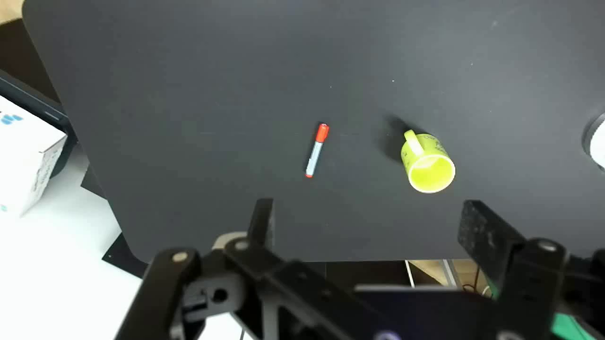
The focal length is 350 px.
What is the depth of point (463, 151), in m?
0.747
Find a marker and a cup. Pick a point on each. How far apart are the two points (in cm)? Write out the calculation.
Marker: at (322, 131), depth ≈ 72.5 cm
Cup: at (425, 156), depth ≈ 63.3 cm
Offset across the image ≈ 19.2 cm
Depth offset = 72.5 - 63.3 = 9.2 cm
Total distance = √(offset across the image² + depth offset²) = √(19.2² + 9.2²) = 21.3 cm
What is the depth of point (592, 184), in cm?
77.2
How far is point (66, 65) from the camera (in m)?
0.695
